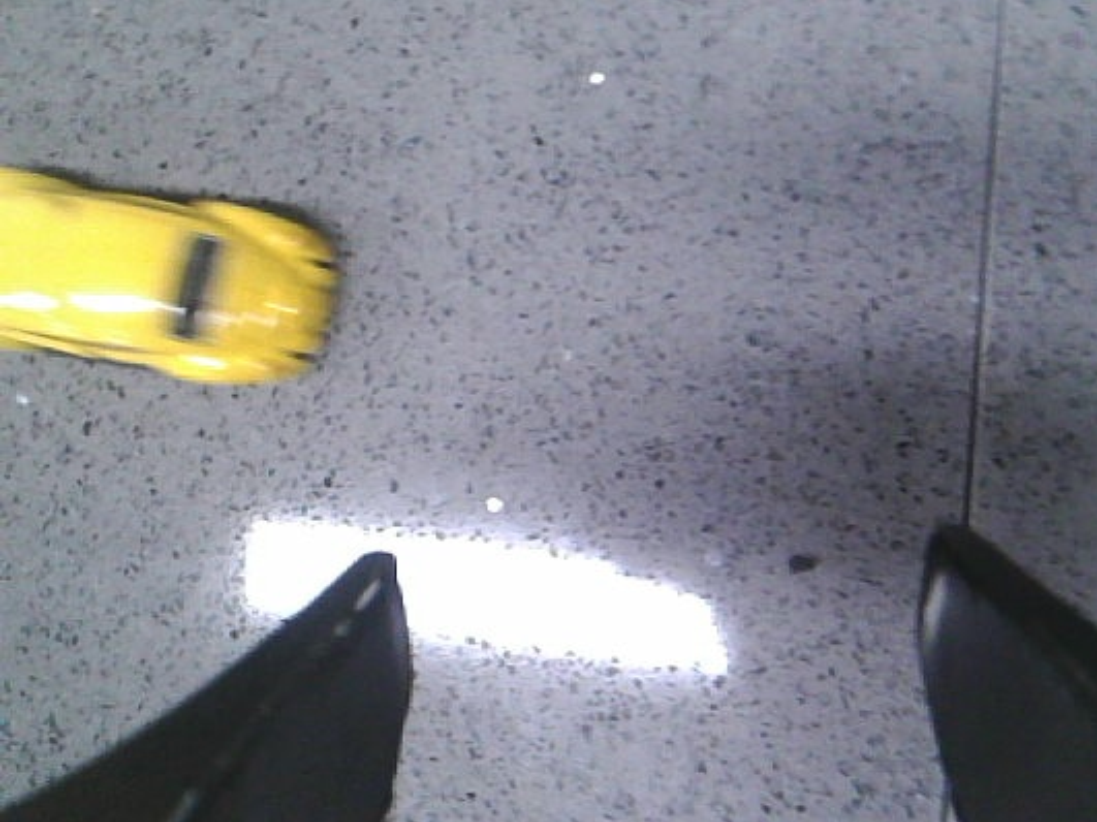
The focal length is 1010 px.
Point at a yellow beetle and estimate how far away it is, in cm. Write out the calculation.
Position in the image: (209, 290)
Opposite edges: (147, 364), (171, 203)
Span in pixels = sqrt((171 - 147)**2 + (364 - 203)**2) = 163 px
Real span ~ 4.3 cm
Depth = focal length * real span / span in pixels = 1010 * 4.3 / 163 = 26.6 cm
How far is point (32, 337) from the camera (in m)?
0.269
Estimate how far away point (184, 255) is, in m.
0.261
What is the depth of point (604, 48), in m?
0.275
